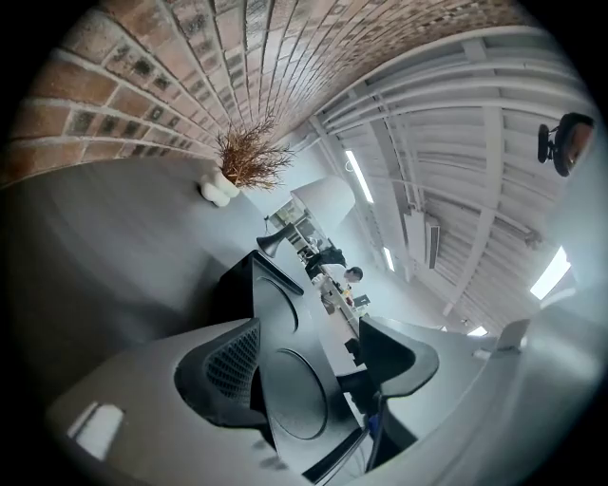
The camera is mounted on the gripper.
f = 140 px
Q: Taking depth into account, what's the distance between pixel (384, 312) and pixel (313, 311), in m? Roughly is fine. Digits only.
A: 4.2
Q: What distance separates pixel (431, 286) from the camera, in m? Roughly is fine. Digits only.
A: 3.3
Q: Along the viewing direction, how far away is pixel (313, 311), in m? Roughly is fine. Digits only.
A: 0.5
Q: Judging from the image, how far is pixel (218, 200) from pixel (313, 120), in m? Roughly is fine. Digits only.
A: 3.2
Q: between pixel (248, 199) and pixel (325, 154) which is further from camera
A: pixel (325, 154)
